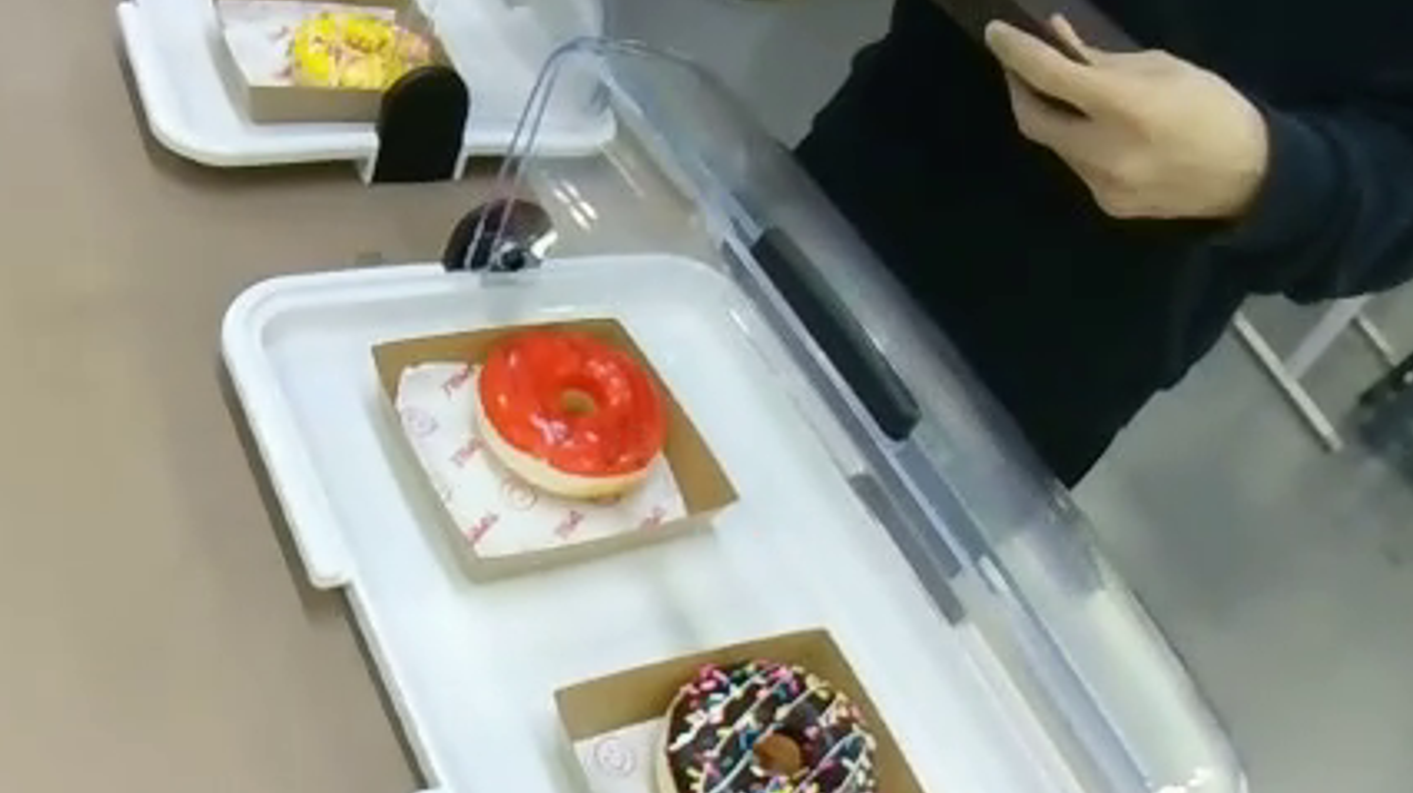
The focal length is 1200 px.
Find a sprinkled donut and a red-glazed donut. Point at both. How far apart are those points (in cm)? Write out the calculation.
Sprinkled donut: pixel (774, 791), depth ≈ 46.3 cm
Red-glazed donut: pixel (568, 409), depth ≈ 57.7 cm
Gap across the image ≈ 18.2 cm
Depth gap = 57.7 - 46.3 = 11.4 cm
Distance = sqrt(gap across the image^2 + depth gap^2) = sqrt(18.2^2 + 11.4^2) = 21.5 cm
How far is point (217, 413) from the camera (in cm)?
54.4
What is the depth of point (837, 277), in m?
0.411
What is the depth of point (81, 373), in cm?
53.3
